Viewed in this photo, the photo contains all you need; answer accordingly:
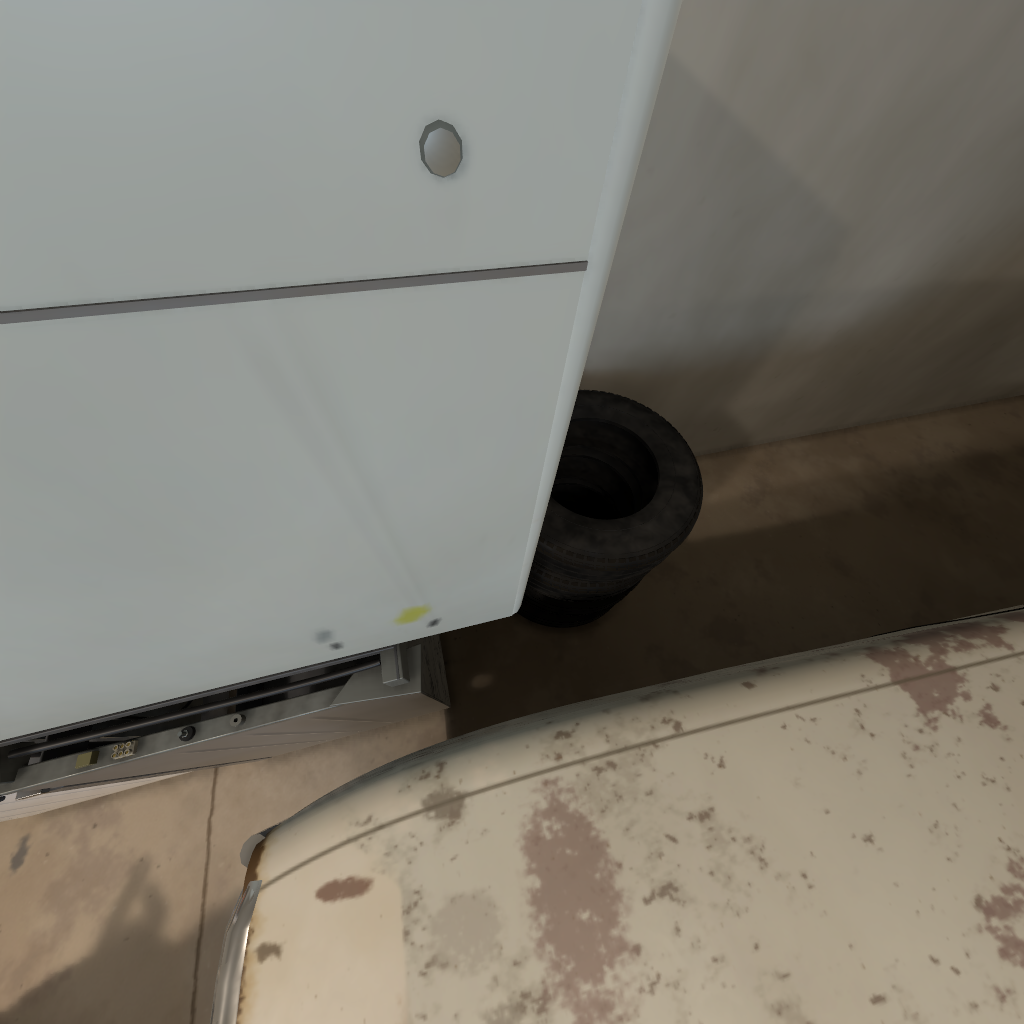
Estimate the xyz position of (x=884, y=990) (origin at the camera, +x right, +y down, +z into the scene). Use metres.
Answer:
(0.401, 0.515, 0.410)

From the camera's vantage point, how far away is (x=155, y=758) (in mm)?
598

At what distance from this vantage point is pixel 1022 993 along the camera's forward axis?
41.0 cm

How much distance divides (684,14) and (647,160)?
0.182m

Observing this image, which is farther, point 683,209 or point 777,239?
point 777,239

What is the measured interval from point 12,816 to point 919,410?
12.992 ft

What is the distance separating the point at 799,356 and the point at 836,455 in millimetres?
847

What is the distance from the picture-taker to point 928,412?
216.4 centimetres

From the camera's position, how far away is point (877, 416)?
204.4 cm

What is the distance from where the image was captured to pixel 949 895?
1.471 ft

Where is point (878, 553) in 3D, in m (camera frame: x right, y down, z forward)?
(1.633, 0.185, 1.700)

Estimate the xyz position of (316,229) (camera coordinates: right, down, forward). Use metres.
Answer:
(-0.057, -0.083, 0.112)

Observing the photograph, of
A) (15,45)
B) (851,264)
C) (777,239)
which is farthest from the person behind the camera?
(851,264)

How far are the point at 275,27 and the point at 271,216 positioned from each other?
3.7 cm

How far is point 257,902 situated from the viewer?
1.555 ft

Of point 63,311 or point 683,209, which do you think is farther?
point 683,209

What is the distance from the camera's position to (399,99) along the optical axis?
9.4 cm

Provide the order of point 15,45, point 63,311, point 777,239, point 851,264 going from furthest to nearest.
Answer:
point 851,264
point 777,239
point 63,311
point 15,45

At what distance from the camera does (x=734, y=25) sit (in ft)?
2.096

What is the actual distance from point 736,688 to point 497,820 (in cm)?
38.6

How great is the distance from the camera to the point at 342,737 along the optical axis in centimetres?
125.3

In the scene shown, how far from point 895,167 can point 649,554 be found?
109.8 centimetres
